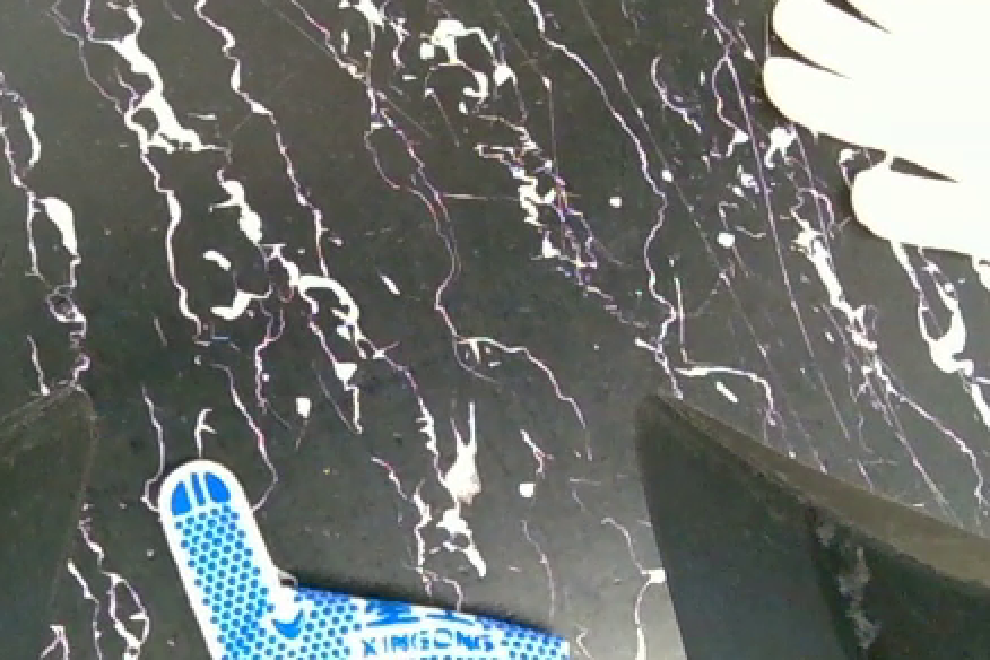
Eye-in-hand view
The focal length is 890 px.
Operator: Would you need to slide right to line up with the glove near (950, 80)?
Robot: yes
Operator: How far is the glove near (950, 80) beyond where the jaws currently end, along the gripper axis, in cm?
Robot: 24.7 cm
